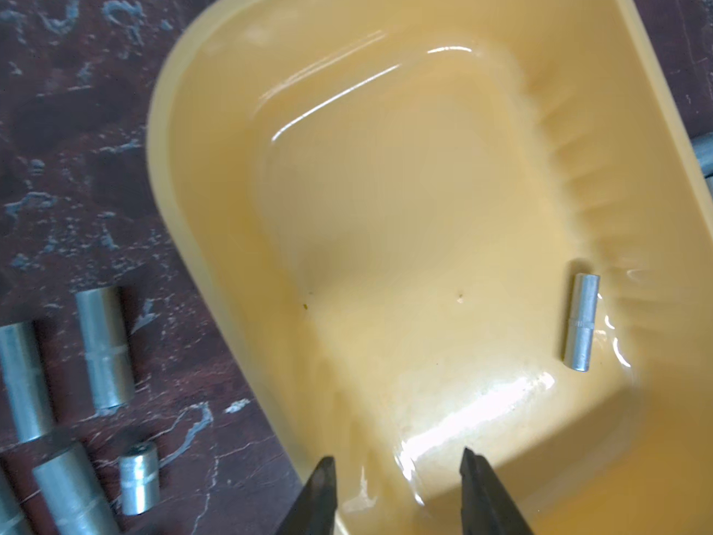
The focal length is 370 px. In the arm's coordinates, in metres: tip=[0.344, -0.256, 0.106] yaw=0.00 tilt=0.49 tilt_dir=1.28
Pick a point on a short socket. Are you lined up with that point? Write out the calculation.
Short socket: pixel (138, 463)
Where the gripper would land: (375, 373)
Gap right in the picture: about -0.105 m
Gap up in the picture: about -0.030 m
Picture right, in the arm's axes = (cos(yaw), sin(yaw)) = (cos(0.00), sin(0.00)) = (1.000, 0.000)
Picture up, in the arm's axes = (-sin(yaw), cos(yaw)) = (0.000, 1.000)
Move = gap right * picture right + gap up * picture up = -0.105 * (1.000, 0.000) + (-0.030) * (0.000, 1.000) = (-0.105, -0.030) m
New position = tip + move = (0.344, -0.256) + (-0.105, -0.030) = (0.239, -0.286) m
Length of the move = sqrt((-0.105)^2 + (-0.030)^2) = 0.109 m
Lined up (within 0.02 m)? 0.109 >= 0.02, so no
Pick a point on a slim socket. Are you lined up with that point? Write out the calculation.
Slim socket: pixel (15, 338)
Where the gripper would land: (375, 373)
Gap right in the picture: about -0.152 m
Gap up in the picture: about 0.022 m
Picture right, in the arm's axes = (cos(yaw), sin(yaw)) = (cos(0.00), sin(0.00)) = (1.000, 0.000)
Picture up, in the arm's axes = (-sin(yaw), cos(yaw)) = (0.000, 1.000)
Move = gap right * picture right + gap up * picture up = -0.152 * (1.000, 0.000) + 0.022 * (0.000, 1.000) = (-0.152, 0.022) m
New position = tip + move = (0.344, -0.256) + (-0.152, 0.022) = (0.192, -0.234) m
Length of the move = sqrt((-0.152)^2 + 0.022^2) = 0.154 m
Lined up (within 0.02 m)? 0.154 >= 0.02, so no
